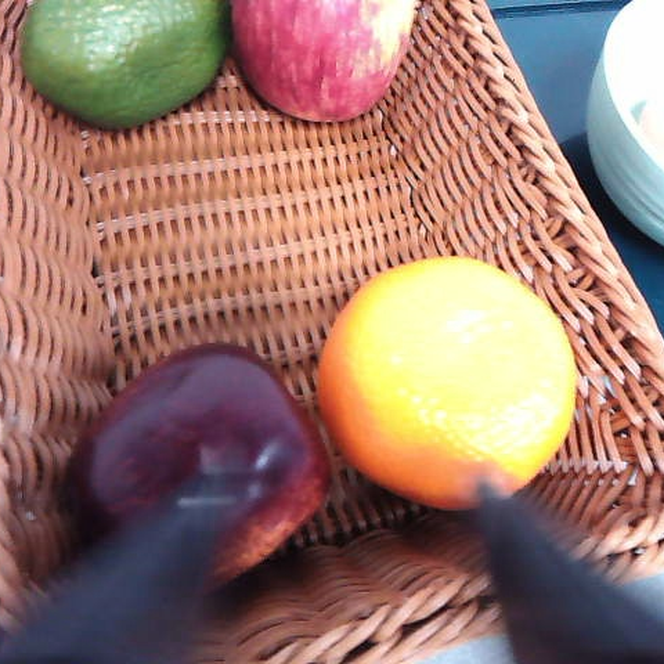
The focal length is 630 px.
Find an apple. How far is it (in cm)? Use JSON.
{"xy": [323, 58], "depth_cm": 22.9}
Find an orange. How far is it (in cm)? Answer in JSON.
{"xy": [448, 376], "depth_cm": 16.9}
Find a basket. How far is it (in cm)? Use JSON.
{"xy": [97, 252], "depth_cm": 23.0}
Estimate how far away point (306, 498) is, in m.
0.162
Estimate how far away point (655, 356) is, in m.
0.190
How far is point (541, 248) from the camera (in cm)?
21.8
